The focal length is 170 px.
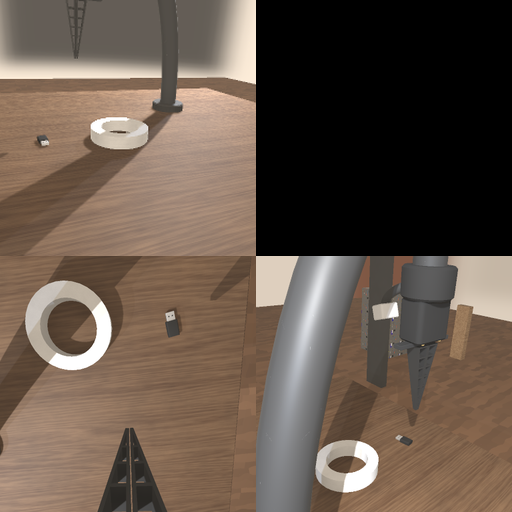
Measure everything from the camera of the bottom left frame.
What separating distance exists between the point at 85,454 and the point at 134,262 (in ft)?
1.047

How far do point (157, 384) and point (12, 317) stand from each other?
0.788ft

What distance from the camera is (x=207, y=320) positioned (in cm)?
25.9

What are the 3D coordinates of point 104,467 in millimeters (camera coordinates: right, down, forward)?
(-45, 160, 331)

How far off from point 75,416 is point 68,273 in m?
0.215

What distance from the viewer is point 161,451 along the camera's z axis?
324mm

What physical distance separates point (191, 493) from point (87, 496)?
0.693 ft

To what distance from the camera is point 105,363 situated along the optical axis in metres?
0.273

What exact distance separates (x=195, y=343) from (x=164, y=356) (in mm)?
52

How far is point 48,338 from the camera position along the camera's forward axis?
0.250 meters

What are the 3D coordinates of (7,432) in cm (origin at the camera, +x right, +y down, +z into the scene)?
(-21.1, 8.5, 30.2)

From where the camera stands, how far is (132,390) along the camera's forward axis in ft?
0.943

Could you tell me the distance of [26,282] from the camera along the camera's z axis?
0.237 m

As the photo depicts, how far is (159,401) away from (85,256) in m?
0.236

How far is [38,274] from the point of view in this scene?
0.235 metres

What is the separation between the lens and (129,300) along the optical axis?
0.813ft

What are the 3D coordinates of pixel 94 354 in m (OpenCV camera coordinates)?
(-0.048, -0.041, 0.245)

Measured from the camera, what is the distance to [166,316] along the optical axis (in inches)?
9.82
